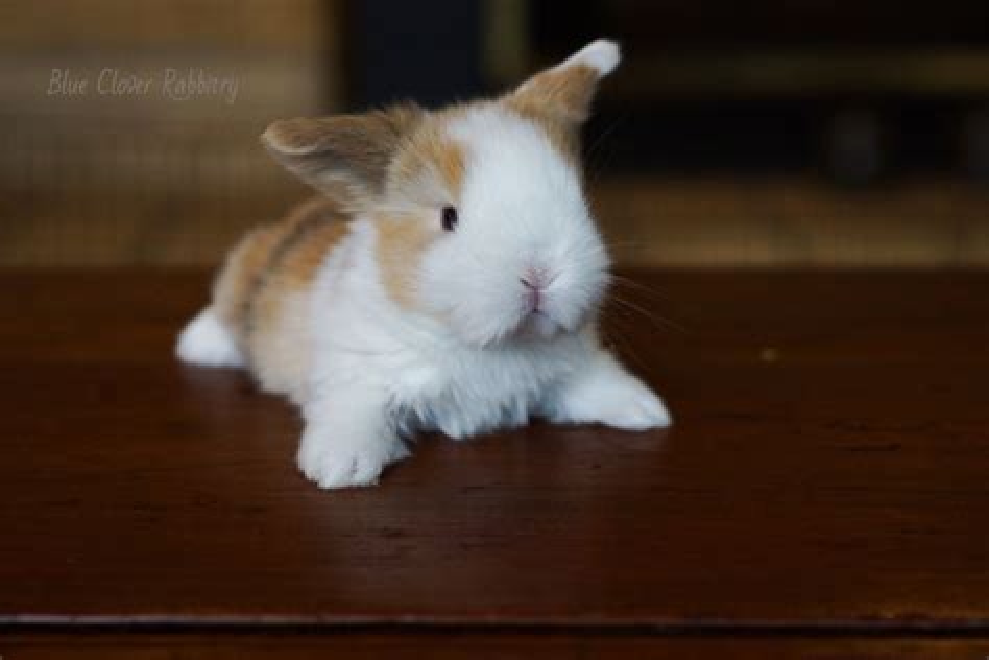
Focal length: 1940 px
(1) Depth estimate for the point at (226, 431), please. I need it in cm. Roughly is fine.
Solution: 48 cm
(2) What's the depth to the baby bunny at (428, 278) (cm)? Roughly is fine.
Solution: 45 cm
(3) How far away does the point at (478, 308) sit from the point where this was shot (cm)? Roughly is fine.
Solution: 44 cm
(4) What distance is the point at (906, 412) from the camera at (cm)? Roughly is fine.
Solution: 49 cm
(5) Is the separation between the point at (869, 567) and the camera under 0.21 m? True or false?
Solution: false
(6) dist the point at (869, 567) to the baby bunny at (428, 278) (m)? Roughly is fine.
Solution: 0.12 m
